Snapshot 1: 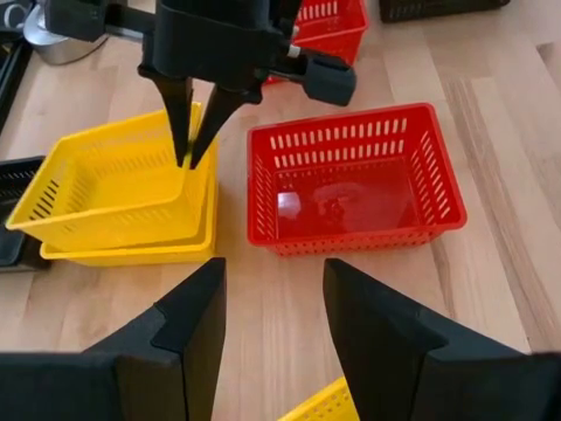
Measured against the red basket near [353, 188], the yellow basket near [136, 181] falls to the left in the image.
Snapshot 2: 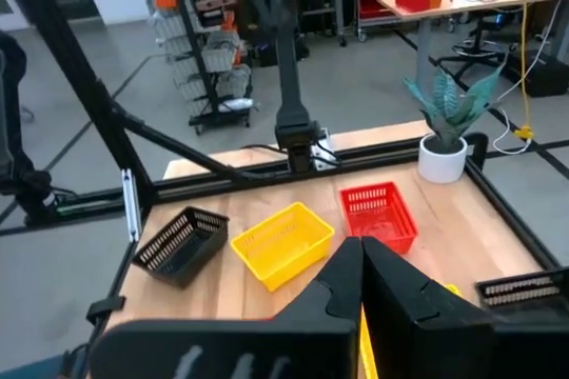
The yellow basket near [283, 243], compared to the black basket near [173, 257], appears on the right side in the image.
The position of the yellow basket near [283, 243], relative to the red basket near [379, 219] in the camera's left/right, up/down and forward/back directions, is 0.18 m left, 0.04 m down and 0.03 m back.
